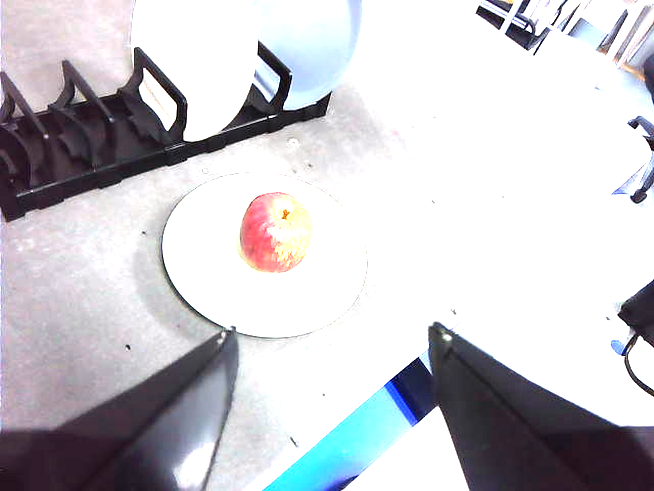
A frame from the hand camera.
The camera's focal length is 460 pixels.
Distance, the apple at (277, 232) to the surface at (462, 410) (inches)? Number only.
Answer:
12.9
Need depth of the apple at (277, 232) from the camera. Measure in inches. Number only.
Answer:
16.7
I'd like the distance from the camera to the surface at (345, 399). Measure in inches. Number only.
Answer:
16.3
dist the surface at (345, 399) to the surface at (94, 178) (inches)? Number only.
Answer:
13.0
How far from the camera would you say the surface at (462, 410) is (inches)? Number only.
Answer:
4.3
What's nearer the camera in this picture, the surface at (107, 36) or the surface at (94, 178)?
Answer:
surface at (94, 178)
